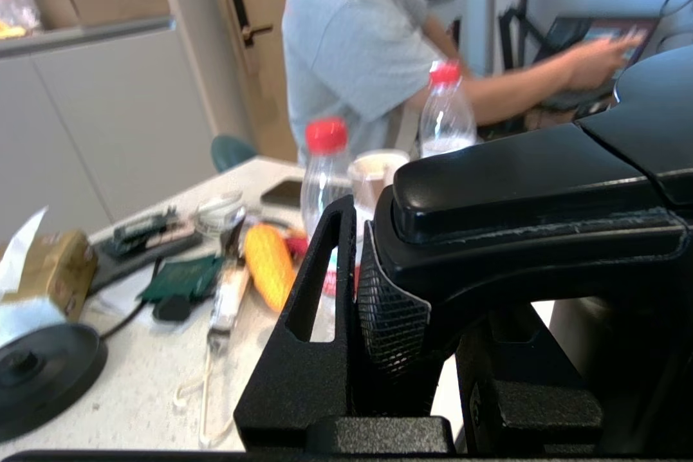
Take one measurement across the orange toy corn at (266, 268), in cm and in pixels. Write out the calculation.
Actual span ≈ 4.9 cm
Endpoints: (251, 274), (291, 259)
Span in pixels = √((291 - 251)² + (274 - 259)²) = 43 px
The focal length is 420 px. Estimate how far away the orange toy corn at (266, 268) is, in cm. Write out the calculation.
Depth = focal length × actual span / span in pixels = 420 × 4.9 / 43 = 47.9 cm
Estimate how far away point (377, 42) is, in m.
0.727
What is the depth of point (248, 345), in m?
0.422
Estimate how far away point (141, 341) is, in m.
0.447
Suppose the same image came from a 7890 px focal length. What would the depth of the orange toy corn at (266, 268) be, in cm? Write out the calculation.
Depth = focal length × actual span / span in pixels = 7890 × 4.9 / 43 = 899.1 cm
